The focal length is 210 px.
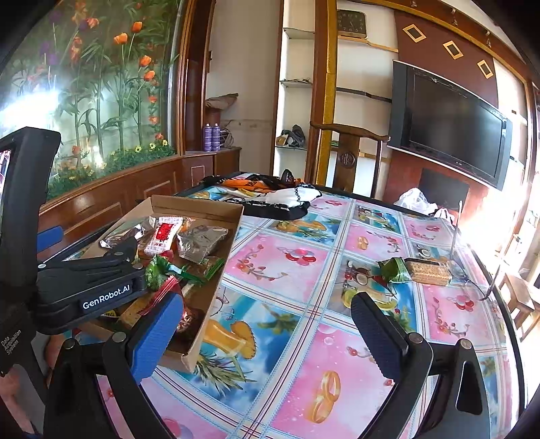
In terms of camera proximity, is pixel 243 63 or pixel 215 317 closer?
pixel 215 317

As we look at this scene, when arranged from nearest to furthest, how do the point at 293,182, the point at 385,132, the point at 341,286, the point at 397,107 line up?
the point at 341,286, the point at 293,182, the point at 397,107, the point at 385,132

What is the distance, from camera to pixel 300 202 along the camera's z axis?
1.563 ft

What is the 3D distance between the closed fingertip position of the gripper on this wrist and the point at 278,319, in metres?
0.103

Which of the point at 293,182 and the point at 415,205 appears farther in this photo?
the point at 415,205

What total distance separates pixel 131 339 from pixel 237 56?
2.127m

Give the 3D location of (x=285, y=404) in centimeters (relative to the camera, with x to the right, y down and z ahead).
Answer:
(1.6, 14.3, 12.9)

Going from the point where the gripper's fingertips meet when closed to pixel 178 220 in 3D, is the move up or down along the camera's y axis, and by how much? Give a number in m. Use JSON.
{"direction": "up", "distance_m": 0.056}

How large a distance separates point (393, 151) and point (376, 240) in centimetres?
133.1

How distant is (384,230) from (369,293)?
23.9 cm

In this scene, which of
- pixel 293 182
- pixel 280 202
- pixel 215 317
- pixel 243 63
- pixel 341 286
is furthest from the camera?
pixel 243 63

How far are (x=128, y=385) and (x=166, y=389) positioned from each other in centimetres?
13.4

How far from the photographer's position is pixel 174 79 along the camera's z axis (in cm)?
105.0

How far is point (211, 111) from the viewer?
4.845ft

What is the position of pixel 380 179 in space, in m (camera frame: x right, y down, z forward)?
(0.906, -0.431, 1.434)

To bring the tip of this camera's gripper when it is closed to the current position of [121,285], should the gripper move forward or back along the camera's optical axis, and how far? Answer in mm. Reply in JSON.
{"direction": "back", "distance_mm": 31}

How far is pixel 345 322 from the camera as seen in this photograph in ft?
0.689

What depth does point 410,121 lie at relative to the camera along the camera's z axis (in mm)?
1032

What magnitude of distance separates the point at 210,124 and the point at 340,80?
1.081 metres

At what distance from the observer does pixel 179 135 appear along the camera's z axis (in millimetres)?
1256

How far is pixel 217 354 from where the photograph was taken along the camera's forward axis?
170mm

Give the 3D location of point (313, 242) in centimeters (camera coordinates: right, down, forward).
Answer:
(8.2, 1.6, 35.9)

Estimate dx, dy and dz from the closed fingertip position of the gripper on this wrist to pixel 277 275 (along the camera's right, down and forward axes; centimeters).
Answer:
(1.3, 2.1, 15.0)

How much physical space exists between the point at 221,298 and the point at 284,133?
1.518 metres

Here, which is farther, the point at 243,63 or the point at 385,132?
the point at 243,63

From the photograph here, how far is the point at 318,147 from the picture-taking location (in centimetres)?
107.6

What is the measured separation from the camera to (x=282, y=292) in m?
0.250
